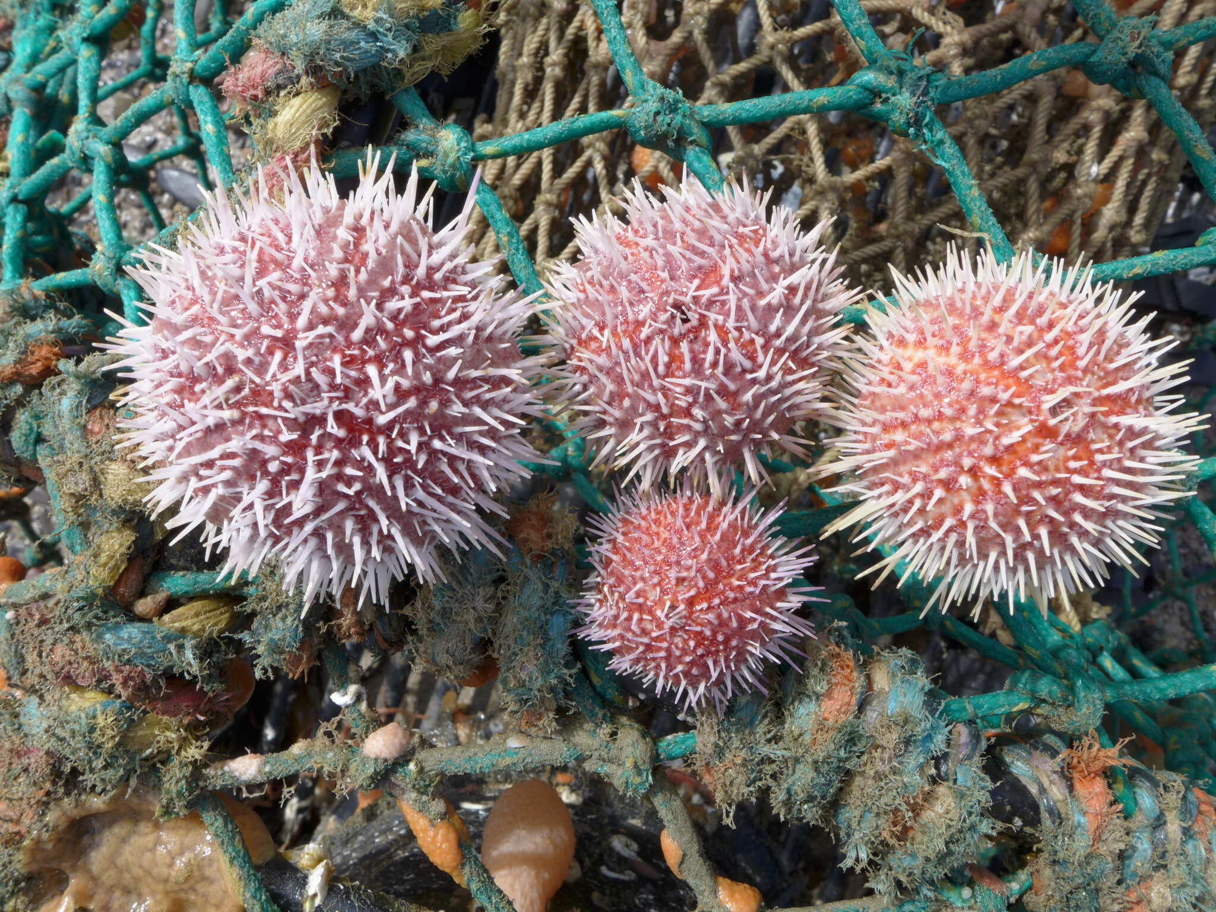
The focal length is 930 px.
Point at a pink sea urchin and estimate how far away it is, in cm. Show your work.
Location: (330, 381)
Opposite edges: (209, 202), (453, 545)
Size in the image = √((453 − 209)² + (545 − 202)²) = 421 px
Real size ≈ 8.6 cm
Distance from the camera = focal length × real size / size in the image = 930 × 8.6 / 421 = 19.0 cm
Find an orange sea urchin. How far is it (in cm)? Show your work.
Location: (1008, 429)
Opposite edges: (844, 396), (1191, 462)
Size in the image = √((1191 − 844)² + (462 − 396)²) = 353 px
Real size ≈ 7.4 cm
Distance from the camera = focal length × real size / size in the image = 930 × 7.4 / 353 = 19.5 cm
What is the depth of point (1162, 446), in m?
0.198
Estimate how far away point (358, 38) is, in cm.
23.5
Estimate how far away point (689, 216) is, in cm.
20.5
